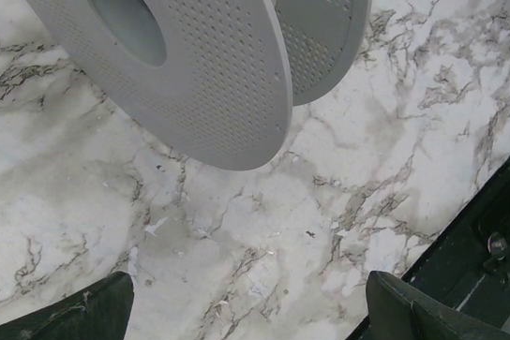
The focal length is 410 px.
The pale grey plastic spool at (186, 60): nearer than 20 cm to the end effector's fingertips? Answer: Yes
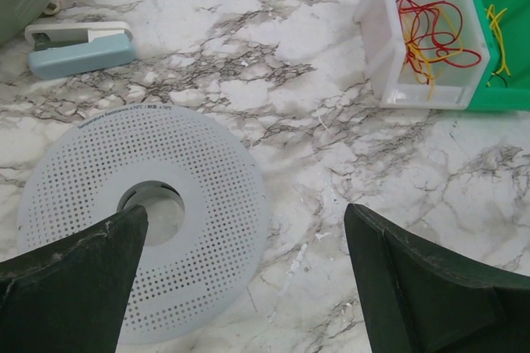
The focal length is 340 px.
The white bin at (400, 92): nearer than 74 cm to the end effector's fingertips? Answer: Yes
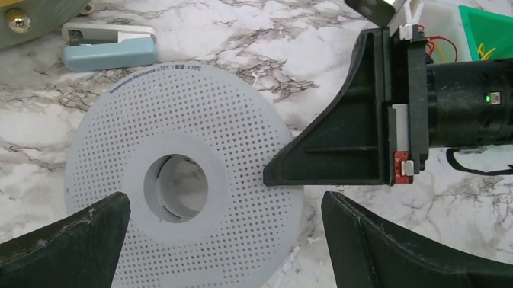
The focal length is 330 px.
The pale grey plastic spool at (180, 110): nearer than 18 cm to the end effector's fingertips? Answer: Yes
